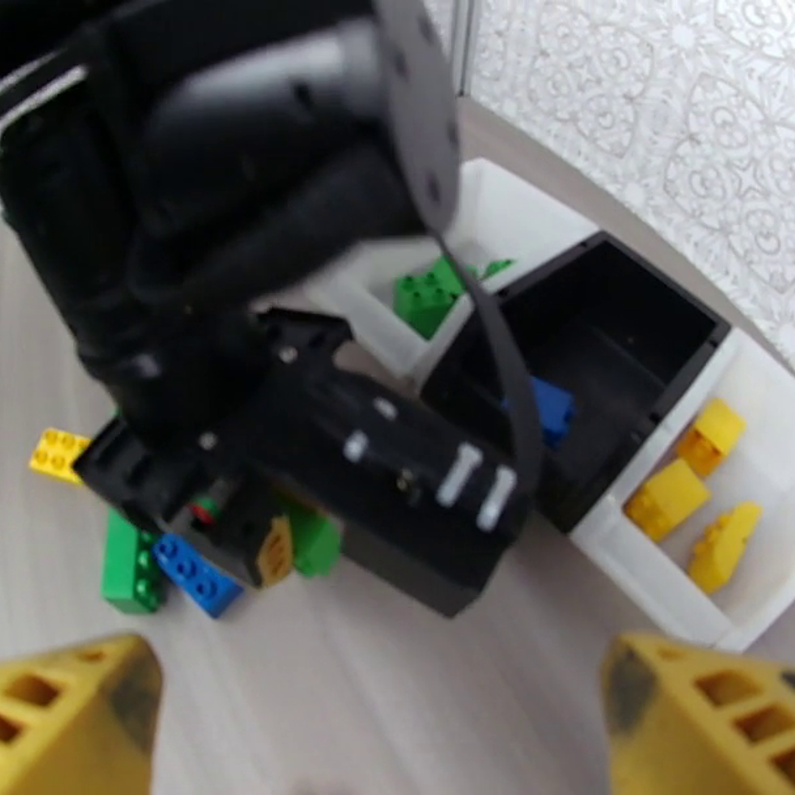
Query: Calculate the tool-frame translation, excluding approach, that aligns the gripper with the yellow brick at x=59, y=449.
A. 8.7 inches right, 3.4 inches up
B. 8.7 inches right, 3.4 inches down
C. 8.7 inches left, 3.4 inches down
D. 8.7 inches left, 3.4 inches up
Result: C. 8.7 inches left, 3.4 inches down
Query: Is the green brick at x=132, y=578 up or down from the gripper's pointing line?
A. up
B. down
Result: B. down
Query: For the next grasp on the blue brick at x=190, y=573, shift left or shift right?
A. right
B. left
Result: B. left
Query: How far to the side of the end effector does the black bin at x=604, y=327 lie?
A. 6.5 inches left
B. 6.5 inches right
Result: B. 6.5 inches right
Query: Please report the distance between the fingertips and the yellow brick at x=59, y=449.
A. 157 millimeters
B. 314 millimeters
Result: B. 314 millimeters
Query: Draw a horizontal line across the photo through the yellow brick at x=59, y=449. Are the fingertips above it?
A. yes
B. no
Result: B. no
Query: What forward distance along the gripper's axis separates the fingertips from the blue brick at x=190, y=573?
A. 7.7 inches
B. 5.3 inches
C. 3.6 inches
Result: B. 5.3 inches
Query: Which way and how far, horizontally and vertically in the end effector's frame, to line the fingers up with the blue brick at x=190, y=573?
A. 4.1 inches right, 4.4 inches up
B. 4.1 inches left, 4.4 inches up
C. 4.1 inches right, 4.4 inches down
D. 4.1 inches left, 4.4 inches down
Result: D. 4.1 inches left, 4.4 inches down
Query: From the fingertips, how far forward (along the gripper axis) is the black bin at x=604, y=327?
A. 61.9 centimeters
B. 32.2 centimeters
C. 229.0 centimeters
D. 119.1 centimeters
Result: B. 32.2 centimeters
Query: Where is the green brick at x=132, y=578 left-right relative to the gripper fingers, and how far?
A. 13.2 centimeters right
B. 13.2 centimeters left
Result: B. 13.2 centimeters left
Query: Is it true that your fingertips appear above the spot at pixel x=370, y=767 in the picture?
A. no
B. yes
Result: B. yes
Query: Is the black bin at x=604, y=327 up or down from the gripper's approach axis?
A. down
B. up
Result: A. down
